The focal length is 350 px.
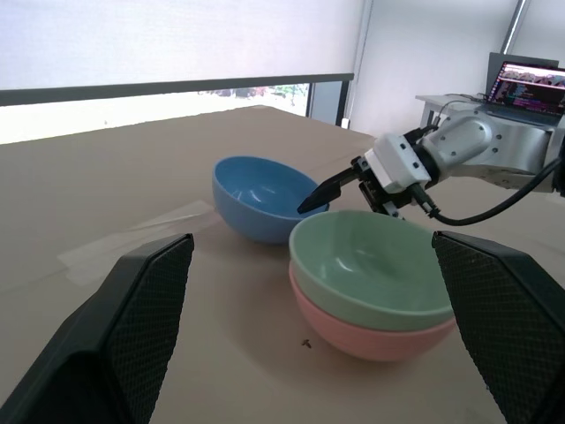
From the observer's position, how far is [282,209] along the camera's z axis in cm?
42.4

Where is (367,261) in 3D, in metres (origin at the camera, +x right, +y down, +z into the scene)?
(0.081, 0.044, 0.331)

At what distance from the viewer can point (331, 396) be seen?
0.23 meters

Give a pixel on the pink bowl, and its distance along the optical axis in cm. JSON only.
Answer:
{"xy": [375, 346], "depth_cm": 22.8}

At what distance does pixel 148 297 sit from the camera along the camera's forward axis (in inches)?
2.81

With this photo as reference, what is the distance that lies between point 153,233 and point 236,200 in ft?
0.40

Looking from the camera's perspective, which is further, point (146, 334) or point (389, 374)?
point (389, 374)

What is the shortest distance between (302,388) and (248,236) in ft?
0.55

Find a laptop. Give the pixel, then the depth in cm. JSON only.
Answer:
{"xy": [530, 83], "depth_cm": 142.5}

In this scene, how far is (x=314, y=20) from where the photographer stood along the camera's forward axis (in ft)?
3.96

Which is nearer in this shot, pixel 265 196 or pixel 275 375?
pixel 275 375

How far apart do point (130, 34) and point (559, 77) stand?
5.147 ft

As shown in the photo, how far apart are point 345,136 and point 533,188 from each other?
20.88 inches

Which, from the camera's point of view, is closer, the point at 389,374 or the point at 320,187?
the point at 389,374

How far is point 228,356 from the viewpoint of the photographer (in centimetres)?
25.4

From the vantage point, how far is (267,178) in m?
0.44

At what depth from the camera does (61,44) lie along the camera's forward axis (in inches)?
27.82

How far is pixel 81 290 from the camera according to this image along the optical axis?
11.94 inches

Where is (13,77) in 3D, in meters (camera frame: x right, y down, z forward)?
(-0.525, -0.269, 0.672)
